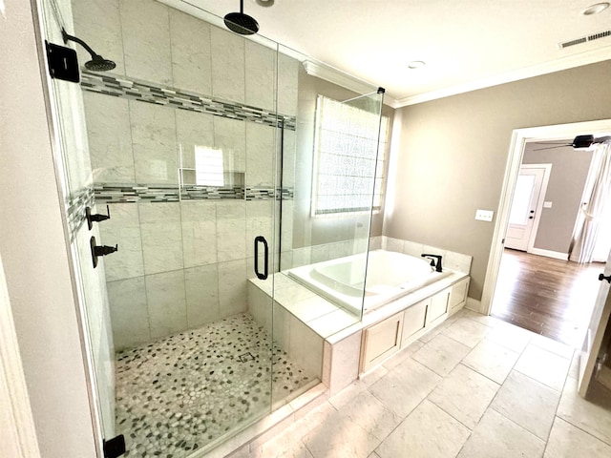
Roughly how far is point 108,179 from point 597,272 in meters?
7.06

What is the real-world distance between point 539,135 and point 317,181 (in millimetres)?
2214

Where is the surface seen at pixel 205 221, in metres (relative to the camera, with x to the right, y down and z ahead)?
(-0.89, -0.06, 2.15)

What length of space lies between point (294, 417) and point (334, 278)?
1.23 metres

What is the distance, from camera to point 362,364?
1.81 metres

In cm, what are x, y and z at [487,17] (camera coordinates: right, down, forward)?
(126, -147, 166)

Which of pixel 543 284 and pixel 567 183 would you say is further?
pixel 567 183

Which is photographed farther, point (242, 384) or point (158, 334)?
point (158, 334)

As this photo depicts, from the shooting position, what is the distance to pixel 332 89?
2.61 meters

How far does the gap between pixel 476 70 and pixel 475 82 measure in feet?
0.97

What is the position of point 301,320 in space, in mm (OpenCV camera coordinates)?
(-33, 694, 1825)

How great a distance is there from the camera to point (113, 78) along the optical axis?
1.62m

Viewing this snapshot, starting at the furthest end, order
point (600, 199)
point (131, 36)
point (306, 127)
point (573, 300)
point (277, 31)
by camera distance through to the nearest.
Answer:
point (600, 199) > point (573, 300) > point (306, 127) > point (277, 31) > point (131, 36)

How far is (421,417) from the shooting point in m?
1.54

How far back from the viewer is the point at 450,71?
8.05ft

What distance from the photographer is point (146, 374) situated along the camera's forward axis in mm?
1735

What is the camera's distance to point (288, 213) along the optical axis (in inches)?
102

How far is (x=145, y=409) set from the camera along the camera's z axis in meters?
1.49

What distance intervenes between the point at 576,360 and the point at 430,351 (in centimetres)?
122

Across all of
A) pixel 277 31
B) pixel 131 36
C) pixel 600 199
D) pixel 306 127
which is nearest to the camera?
pixel 131 36

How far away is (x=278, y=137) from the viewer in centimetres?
237

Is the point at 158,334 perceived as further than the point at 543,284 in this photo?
No

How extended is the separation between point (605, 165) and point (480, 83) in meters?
3.98
